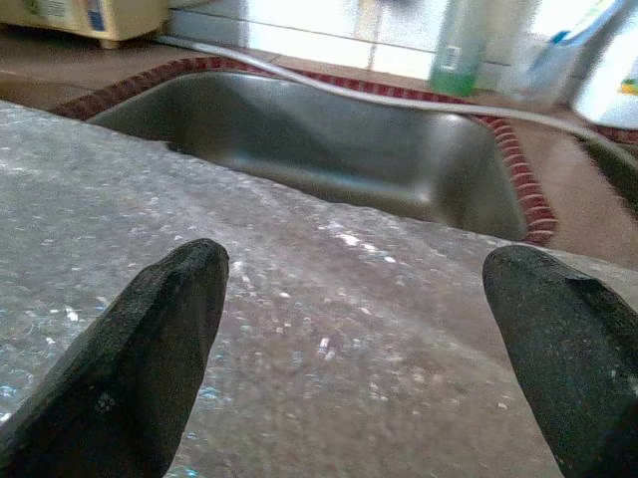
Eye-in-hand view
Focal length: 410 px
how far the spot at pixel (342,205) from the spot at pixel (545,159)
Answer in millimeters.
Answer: ~257 mm
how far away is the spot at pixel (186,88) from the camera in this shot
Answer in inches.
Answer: ~19.7 in
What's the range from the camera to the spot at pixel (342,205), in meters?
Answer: ~0.219 m
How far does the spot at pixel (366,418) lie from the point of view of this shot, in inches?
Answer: ~5.0 in
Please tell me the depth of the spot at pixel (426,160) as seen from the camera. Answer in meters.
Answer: ~0.510 m
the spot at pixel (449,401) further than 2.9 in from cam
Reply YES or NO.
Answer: YES
